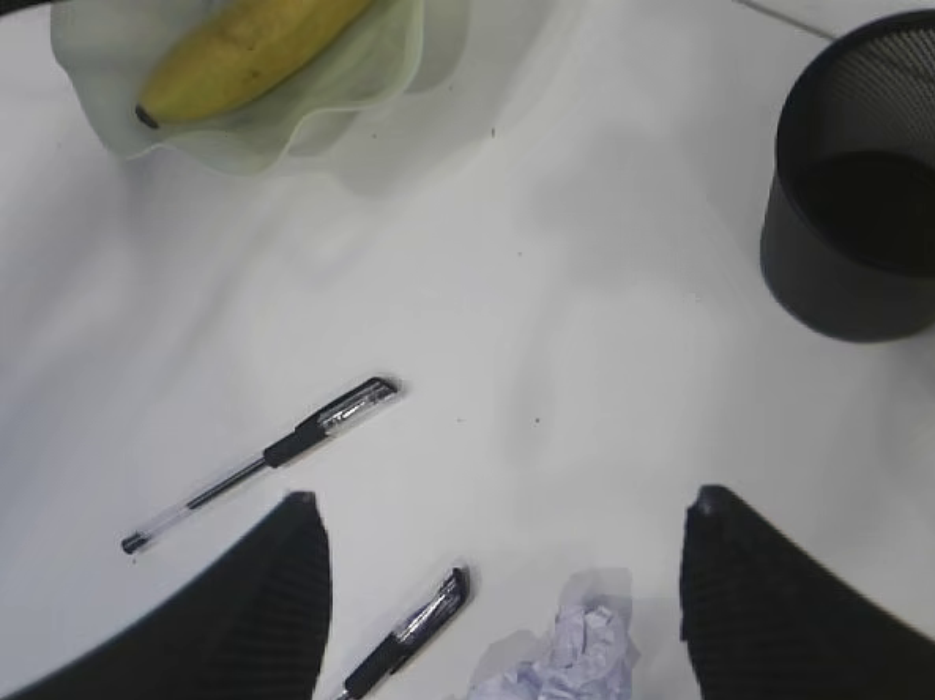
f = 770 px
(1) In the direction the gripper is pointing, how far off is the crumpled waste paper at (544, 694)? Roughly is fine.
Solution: Approximately 96 millimetres.
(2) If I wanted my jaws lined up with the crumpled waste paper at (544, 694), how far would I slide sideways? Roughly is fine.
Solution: Right 16 millimetres.
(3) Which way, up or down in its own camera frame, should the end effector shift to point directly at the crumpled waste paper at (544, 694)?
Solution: Down.
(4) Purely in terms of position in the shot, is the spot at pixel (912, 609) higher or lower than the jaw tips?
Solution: Lower.
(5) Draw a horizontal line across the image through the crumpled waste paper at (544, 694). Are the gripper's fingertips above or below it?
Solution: Above.
